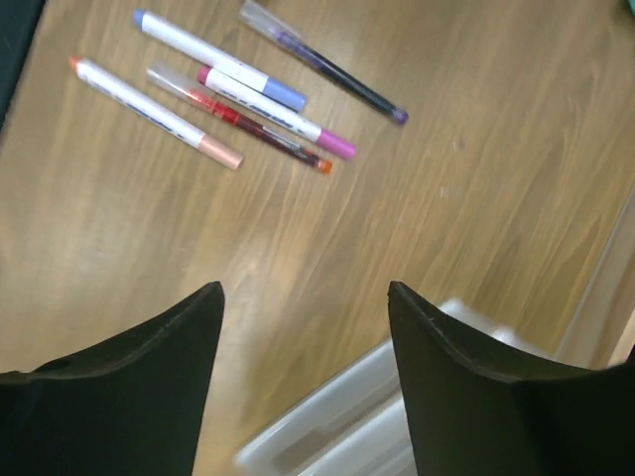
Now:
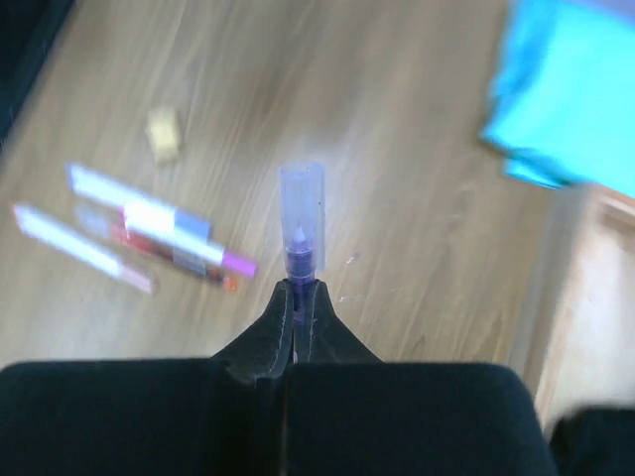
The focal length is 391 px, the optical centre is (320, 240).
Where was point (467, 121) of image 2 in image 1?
out of view
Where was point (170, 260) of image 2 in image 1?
[257, 131]
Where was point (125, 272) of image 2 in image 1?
[205, 140]
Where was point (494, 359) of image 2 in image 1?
[585, 265]
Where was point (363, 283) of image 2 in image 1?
[466, 174]
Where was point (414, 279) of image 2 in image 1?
[519, 173]
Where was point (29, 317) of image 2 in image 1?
[97, 189]
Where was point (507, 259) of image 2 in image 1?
[618, 159]
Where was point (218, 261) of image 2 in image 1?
[313, 138]
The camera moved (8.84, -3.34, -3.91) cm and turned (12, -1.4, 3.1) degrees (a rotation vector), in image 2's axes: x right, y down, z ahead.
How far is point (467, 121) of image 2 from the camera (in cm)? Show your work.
Match in image 1: out of view, so can't triangulate
Estimated depth ≈ 39.0 cm
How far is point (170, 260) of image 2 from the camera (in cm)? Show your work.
Match in image 1: (257, 131)
Lens distortion: small
Without the rotation = (257, 131) rotated by (-12, 1.4, -3.1) degrees = (265, 219)
Disparity in x = 265 − 170 = 95 px
Pixels from centre = 265 − 320 = -55 px
Depth = (focal length × move right − pixels from centre × move ahead) / disparity = (391 × 8.84 − (-55) × (-3.91)) / 95 = (3456.44 − 215.05) / 95 = 3241.39 / 95 = 34.1 cm
